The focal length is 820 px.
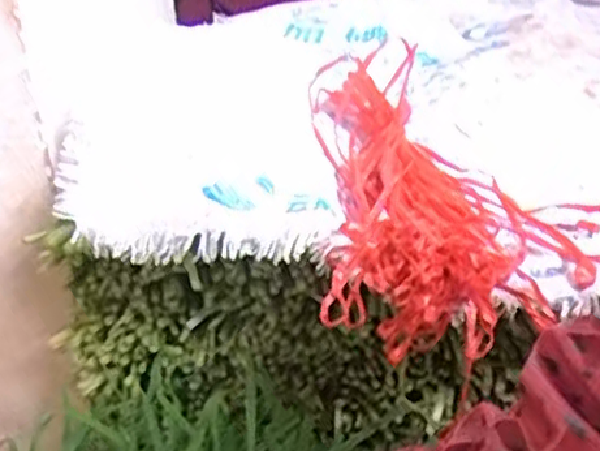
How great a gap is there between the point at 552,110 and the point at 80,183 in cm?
52.9

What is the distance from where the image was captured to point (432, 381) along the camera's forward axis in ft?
2.15

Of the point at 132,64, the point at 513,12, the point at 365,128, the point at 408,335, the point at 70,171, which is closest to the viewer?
the point at 408,335

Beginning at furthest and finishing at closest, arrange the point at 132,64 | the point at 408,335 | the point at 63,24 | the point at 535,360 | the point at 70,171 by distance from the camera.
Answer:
the point at 132,64, the point at 63,24, the point at 70,171, the point at 408,335, the point at 535,360

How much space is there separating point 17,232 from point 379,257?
0.31 m

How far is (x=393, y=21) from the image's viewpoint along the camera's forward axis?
1.29m

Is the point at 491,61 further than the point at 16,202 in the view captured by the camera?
Yes

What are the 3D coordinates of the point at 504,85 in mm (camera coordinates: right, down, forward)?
(228, -156, 909)

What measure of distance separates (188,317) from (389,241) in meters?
0.19

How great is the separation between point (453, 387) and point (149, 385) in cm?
24.4

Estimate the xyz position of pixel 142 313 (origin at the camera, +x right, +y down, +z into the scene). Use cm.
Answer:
(-12.5, 7.0, 65.5)

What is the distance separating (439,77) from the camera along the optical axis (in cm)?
95.2

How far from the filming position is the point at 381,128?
79.6 cm

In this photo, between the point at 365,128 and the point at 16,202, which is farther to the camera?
the point at 365,128

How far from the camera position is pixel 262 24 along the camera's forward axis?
1.33 meters

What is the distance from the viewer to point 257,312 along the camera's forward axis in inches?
25.68

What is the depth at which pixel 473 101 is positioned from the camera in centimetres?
88.8

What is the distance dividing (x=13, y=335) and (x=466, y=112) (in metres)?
0.50

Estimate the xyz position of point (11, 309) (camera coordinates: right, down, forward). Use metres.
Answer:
(-0.242, 0.070, 0.695)

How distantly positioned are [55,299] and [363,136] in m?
0.33

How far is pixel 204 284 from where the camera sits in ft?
2.09

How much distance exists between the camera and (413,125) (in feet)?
2.87

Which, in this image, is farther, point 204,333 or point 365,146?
point 365,146
